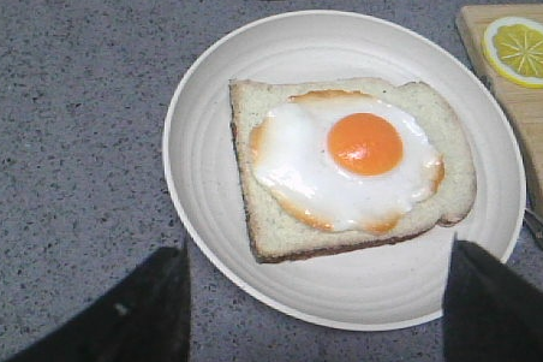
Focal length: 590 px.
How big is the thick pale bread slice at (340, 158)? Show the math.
Physical size ~ 13.4 cm
Edges: (239, 174), (466, 139)
Size in the image = sqrt((466 - 239)**2 + (174 - 139)**2) = 230 px
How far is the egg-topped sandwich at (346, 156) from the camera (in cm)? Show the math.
Physical size ~ 13.3 cm
Edges: (239, 174), (464, 138)
Size in the image = sqrt((464 - 239)**2 + (174 - 138)**2) = 228 px
Depth = focal length * physical size / size in the image = 590 * 13.3 / 228 = 34.4 cm
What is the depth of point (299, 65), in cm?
37.0
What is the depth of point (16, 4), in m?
0.36
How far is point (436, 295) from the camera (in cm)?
29.7
